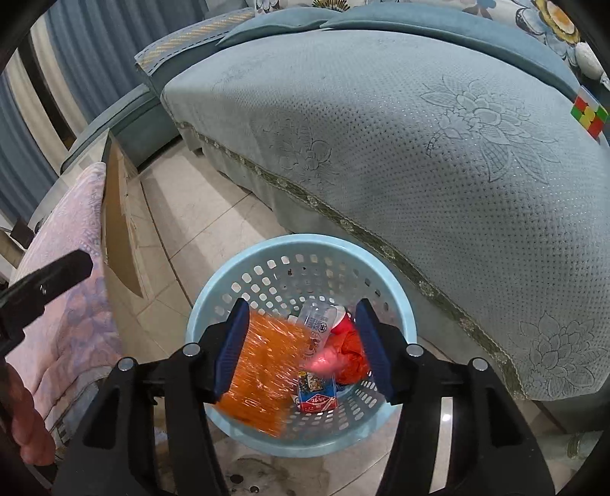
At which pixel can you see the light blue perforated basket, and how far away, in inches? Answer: (266, 263), 13.1 in
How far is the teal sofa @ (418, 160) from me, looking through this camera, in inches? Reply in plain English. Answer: About 7.3 in.
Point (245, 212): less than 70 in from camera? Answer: Yes.
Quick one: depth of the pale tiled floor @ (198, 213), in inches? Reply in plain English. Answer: Its depth is about 30.8 in.
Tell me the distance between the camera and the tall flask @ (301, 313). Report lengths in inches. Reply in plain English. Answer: I don't see any tall flask in this image.
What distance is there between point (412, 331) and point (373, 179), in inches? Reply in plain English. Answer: About 6.9 in.
